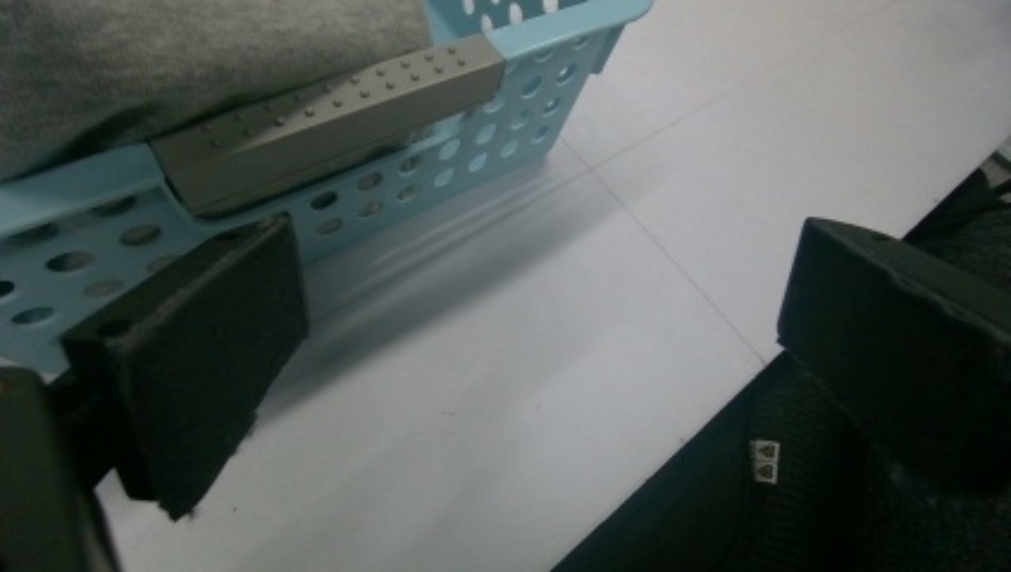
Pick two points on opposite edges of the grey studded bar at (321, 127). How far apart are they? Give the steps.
True size ≈ 7.8 cm
Edges: (172, 182), (504, 62)
Size in the image = √((504 - 172)² + (182 - 62)²) = 353 px
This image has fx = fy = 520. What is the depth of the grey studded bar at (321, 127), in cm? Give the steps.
Depth = focal length · true size / size in the image = 520 · 7.8 / 353 = 11.5 cm
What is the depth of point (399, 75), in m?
0.12
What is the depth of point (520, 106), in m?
0.17
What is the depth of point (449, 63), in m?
0.12
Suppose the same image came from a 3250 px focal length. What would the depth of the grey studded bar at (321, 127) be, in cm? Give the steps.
Depth = focal length · true size / size in the image = 3250 · 7.8 / 353 = 71.8 cm
